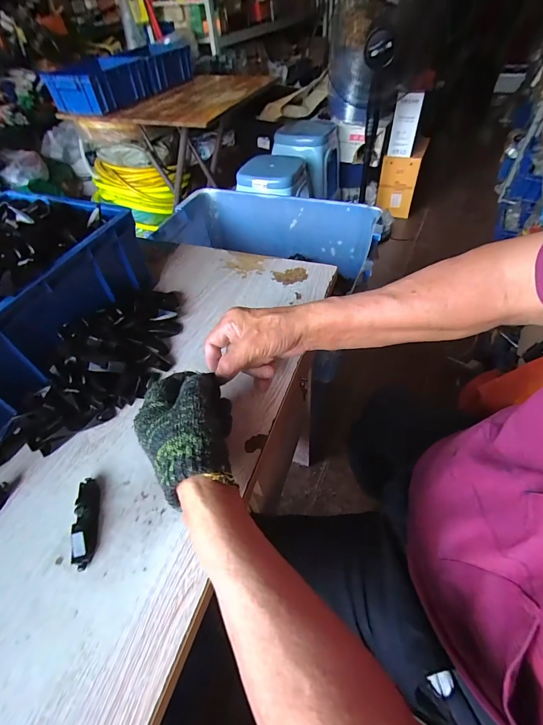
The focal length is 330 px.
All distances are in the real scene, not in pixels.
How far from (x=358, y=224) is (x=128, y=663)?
0.880 m

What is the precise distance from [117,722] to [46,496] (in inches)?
7.97

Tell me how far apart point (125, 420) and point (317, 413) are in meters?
0.850

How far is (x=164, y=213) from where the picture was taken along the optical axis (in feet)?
5.948

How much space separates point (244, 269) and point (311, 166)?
1.476 m

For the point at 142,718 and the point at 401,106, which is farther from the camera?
the point at 401,106

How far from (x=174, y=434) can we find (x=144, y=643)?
0.544 feet

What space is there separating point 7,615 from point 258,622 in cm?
22.6

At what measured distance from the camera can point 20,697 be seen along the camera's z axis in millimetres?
247

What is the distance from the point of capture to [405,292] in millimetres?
342

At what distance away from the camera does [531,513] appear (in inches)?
8.68

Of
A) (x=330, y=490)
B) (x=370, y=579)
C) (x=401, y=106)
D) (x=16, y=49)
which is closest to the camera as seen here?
(x=370, y=579)

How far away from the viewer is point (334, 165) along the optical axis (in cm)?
183.7

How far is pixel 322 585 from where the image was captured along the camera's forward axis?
1.436ft

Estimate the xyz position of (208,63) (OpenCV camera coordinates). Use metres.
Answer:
(-0.308, -1.471, 1.612)

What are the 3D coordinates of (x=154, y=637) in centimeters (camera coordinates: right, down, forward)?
(-9.4, 22.1, 26.4)

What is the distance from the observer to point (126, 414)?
40.2cm

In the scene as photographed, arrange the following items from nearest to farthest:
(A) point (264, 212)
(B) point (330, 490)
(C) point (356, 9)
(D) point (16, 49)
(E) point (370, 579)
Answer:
(E) point (370, 579), (A) point (264, 212), (B) point (330, 490), (C) point (356, 9), (D) point (16, 49)

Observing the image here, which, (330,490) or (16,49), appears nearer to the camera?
(330,490)

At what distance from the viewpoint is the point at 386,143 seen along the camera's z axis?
191.6cm

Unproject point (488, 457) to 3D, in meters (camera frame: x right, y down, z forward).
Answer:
(0.195, 0.086, 0.294)

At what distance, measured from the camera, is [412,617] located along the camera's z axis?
0.360 metres

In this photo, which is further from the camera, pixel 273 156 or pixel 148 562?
pixel 273 156
